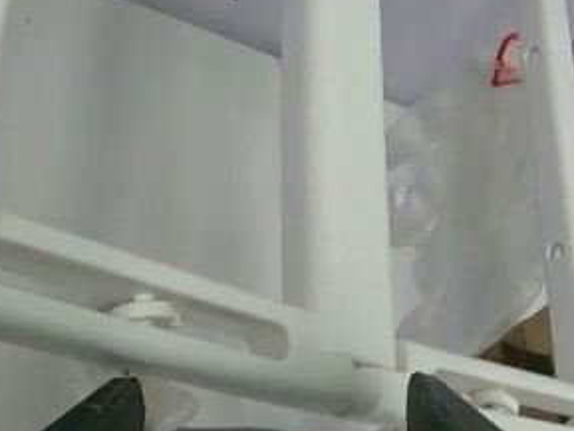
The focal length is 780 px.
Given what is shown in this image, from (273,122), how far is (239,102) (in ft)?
0.114

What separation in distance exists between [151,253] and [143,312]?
1.503 ft

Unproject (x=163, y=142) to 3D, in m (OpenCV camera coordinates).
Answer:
(-0.102, -0.060, 0.649)

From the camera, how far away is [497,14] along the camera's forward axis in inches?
27.33

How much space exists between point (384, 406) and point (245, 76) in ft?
1.913

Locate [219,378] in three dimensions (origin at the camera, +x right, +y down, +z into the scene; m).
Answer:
(-0.013, 0.032, 0.148)

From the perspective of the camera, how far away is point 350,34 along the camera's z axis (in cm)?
21.0

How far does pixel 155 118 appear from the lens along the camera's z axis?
0.658 m

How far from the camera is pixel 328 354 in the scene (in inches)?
6.29

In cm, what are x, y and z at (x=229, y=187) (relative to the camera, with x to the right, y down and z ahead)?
(-4.8, -2.2, 65.4)

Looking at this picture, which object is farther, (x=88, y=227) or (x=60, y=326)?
(x=88, y=227)

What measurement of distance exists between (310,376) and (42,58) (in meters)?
0.548

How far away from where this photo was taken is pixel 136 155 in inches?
24.85

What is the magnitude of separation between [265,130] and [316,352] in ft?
1.809

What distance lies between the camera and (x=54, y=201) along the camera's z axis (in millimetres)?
582

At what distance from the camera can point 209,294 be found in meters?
0.150

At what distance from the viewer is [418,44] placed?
730 millimetres

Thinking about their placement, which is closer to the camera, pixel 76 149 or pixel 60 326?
pixel 60 326

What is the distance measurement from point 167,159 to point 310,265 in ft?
1.597

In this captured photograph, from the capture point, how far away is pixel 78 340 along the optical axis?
0.133m
